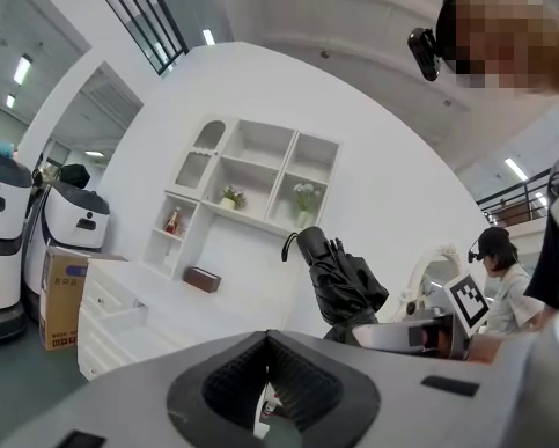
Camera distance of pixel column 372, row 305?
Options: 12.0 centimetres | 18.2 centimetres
18.2 centimetres
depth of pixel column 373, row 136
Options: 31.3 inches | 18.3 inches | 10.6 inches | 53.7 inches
53.7 inches
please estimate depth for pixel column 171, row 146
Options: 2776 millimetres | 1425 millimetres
1425 millimetres
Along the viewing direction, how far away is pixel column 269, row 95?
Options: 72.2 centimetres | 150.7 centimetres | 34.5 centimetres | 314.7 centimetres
150.7 centimetres
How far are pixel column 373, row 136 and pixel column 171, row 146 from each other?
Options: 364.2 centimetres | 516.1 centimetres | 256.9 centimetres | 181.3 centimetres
181.3 centimetres
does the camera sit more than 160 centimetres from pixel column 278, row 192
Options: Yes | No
No
